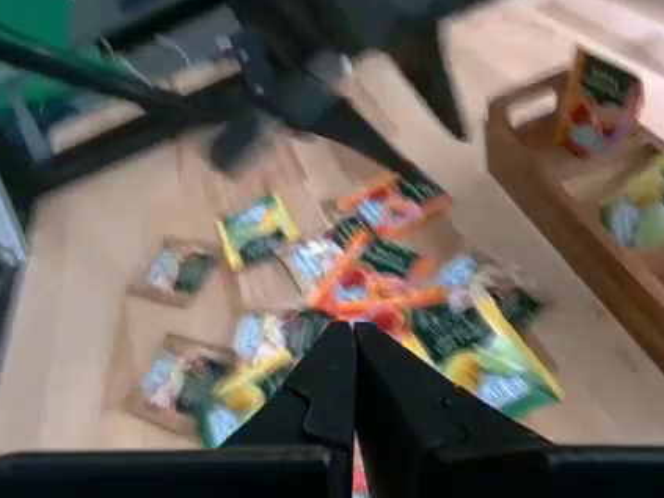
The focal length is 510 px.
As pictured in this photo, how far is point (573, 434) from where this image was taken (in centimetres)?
27.1

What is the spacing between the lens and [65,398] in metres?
0.386

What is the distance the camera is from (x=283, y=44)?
0.235 metres

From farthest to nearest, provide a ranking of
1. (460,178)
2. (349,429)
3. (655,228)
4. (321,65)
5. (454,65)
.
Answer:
1. (454,65)
2. (460,178)
3. (655,228)
4. (321,65)
5. (349,429)

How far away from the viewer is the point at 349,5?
216 millimetres

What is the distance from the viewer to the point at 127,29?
832mm

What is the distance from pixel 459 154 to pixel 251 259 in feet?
0.664

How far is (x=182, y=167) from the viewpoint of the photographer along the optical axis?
1.859ft

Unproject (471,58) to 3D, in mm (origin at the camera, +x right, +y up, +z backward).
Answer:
(148, 203, -548)

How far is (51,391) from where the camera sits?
1.292ft

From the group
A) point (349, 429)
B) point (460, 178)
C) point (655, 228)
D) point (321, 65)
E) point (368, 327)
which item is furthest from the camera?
point (460, 178)

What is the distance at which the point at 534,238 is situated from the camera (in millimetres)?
367

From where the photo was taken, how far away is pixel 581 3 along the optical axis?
559 millimetres

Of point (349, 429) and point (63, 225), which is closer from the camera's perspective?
point (349, 429)

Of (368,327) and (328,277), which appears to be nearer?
(368,327)

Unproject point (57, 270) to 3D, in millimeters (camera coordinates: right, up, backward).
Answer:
(-281, -22, -504)

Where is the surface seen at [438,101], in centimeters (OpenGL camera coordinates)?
(5.4, 7.6, -26.3)

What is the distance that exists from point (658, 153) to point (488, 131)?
11.5cm

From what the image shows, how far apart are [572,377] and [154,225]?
0.395m

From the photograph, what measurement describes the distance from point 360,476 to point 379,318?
107 mm

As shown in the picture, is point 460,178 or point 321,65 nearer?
point 321,65

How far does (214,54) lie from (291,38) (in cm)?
58.7

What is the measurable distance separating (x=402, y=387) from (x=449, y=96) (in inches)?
8.61
